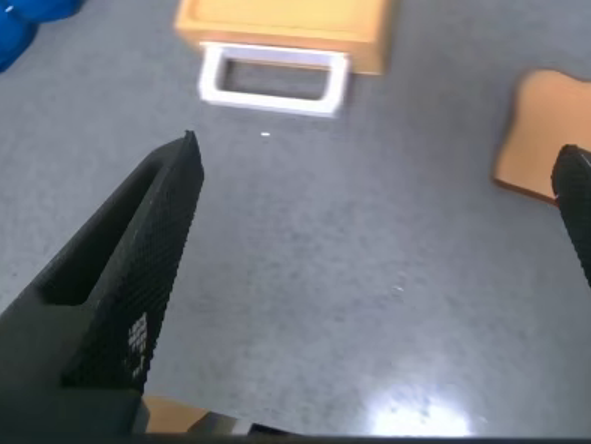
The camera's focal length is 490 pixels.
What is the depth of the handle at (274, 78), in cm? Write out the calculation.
True size ~ 14.9 cm
Endpoints: (201, 71), (346, 85)
Apparent size = sqrt((346 - 201)**2 + (85 - 71)**2) = 146 px
Distance = focal length * true size / apparent size = 490 * 14.9 / 146 = 50.0 cm
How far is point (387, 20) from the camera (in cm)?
47.0
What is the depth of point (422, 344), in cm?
43.9
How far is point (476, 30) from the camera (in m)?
0.487
